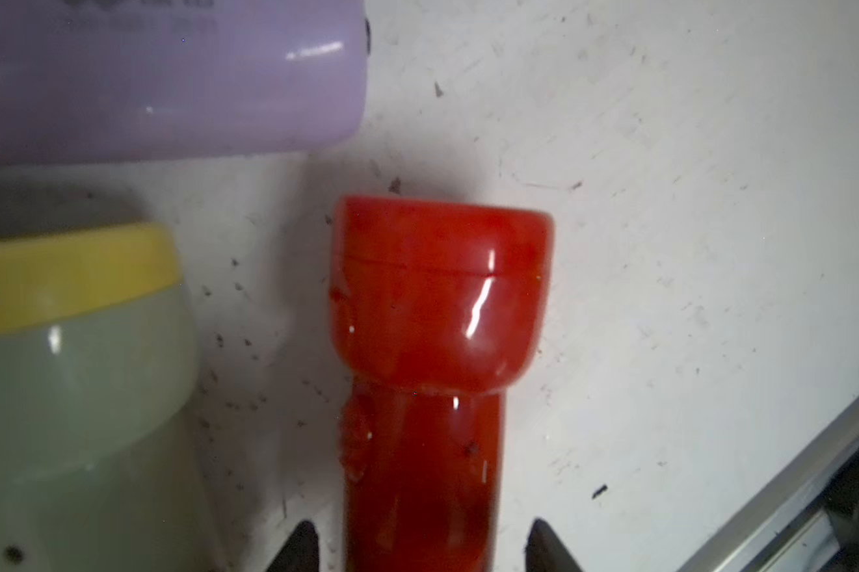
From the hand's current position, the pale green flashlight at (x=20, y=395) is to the left.
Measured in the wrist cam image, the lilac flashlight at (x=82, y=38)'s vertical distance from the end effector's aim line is 9.0 cm up.
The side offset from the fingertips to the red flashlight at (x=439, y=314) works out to 0.3 cm right.
